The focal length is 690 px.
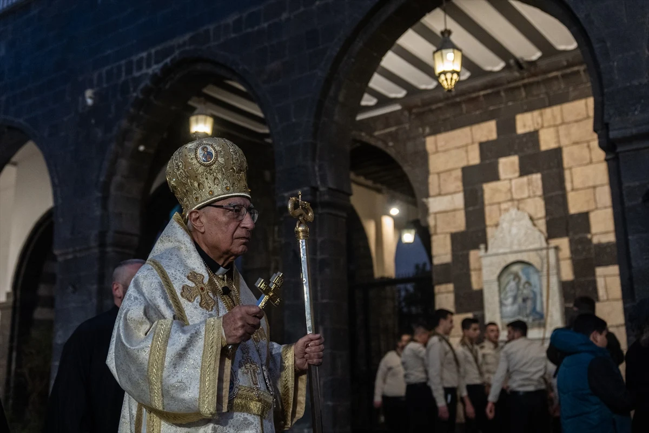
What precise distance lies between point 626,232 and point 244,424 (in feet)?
12.0

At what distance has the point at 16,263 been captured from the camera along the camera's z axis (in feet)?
41.1

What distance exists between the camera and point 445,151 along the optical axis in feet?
33.8

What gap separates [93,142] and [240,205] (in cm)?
680

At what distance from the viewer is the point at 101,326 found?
3.67 metres

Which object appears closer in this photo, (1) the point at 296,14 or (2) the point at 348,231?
(1) the point at 296,14

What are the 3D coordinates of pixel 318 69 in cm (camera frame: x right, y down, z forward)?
(-6, -144, 681)

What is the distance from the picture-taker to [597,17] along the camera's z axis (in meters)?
5.36

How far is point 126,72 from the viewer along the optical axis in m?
8.44

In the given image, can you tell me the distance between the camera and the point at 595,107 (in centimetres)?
523

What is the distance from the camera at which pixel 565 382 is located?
13.3 ft

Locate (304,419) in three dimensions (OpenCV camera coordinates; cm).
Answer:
(-18, 181, 618)

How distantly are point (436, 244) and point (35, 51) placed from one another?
6.32 meters

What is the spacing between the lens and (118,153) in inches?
330

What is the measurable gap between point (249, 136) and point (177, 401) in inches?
402

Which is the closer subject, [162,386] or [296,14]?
[162,386]

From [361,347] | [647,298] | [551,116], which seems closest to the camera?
[647,298]

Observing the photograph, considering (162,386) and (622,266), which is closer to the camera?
(162,386)

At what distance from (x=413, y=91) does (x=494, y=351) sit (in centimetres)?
423

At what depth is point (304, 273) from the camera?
101 inches

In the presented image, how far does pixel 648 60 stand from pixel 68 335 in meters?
6.69

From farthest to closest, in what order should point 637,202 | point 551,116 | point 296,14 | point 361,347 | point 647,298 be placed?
1. point 361,347
2. point 551,116
3. point 296,14
4. point 637,202
5. point 647,298

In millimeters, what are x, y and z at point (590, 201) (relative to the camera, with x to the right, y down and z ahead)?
(3419, -191, 8891)
